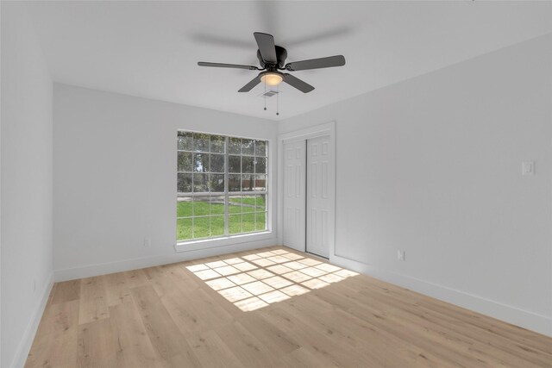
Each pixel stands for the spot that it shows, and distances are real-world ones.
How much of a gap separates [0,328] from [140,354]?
89cm

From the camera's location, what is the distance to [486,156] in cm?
268

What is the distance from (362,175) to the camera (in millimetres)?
3875

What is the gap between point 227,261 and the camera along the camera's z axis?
4391 mm

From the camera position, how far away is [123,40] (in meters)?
2.45

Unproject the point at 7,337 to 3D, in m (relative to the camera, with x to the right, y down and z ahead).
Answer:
(-1.63, 0.93, 1.63)

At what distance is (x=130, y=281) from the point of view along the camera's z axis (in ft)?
11.6

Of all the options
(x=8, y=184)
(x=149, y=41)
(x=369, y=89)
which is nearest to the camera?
(x=8, y=184)

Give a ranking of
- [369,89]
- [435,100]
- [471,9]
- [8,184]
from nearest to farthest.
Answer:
1. [8,184]
2. [471,9]
3. [435,100]
4. [369,89]

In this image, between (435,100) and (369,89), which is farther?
(369,89)

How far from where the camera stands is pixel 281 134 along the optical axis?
213 inches

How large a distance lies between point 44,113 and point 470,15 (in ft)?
13.6

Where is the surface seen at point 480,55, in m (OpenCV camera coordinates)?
(2.05, -1.29, 2.69)

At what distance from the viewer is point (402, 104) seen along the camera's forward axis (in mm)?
3393

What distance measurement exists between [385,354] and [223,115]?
4.15m

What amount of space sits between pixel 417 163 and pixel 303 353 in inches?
96.9

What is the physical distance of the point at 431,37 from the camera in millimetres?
2379

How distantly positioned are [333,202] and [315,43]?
8.21ft

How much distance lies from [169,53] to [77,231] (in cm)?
267

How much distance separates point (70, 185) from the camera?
140 inches

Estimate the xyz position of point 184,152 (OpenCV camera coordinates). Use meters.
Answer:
(-1.57, -0.54, 4.59)

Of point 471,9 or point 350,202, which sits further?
point 350,202

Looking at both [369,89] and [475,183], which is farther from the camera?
[369,89]
